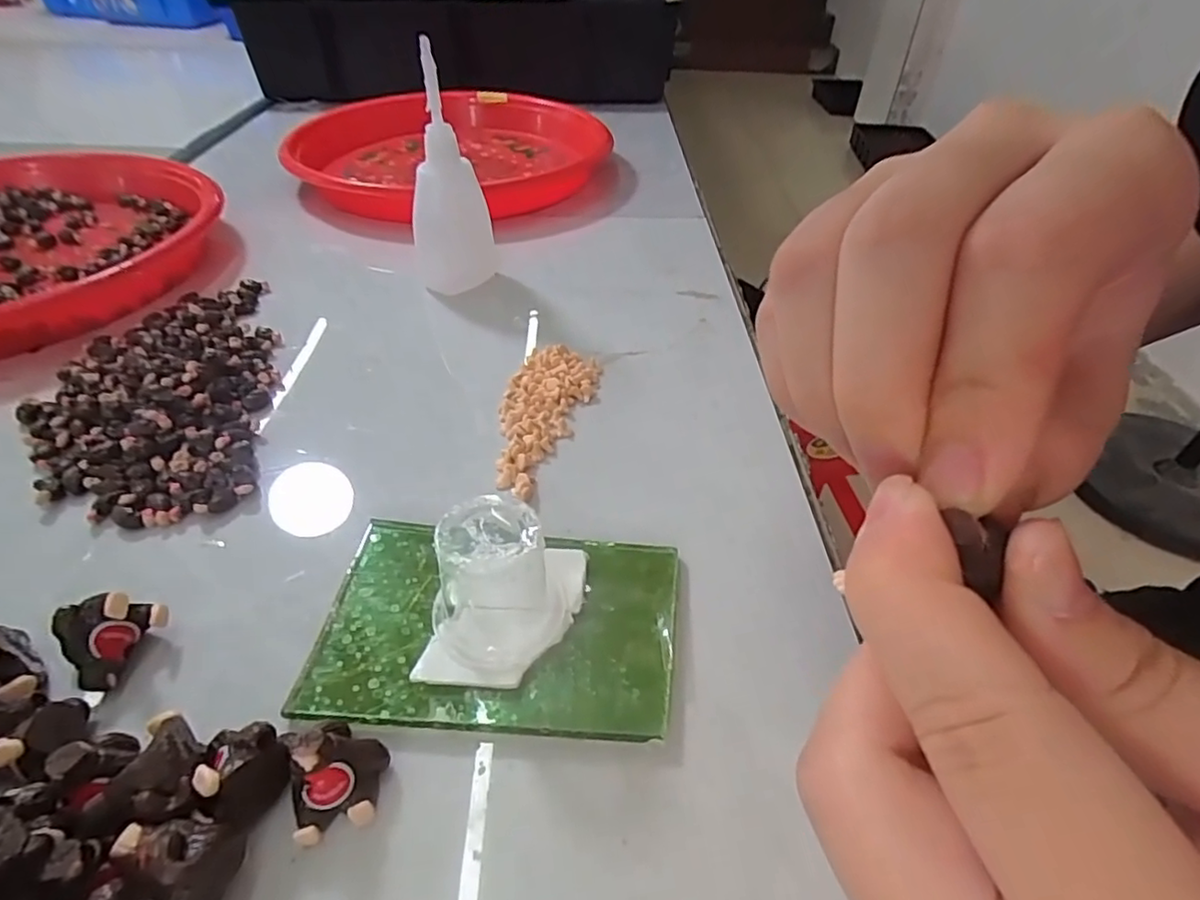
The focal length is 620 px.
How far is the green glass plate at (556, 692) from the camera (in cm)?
18.7
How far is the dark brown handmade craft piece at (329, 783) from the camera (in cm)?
14.8
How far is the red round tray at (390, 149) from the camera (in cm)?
48.5
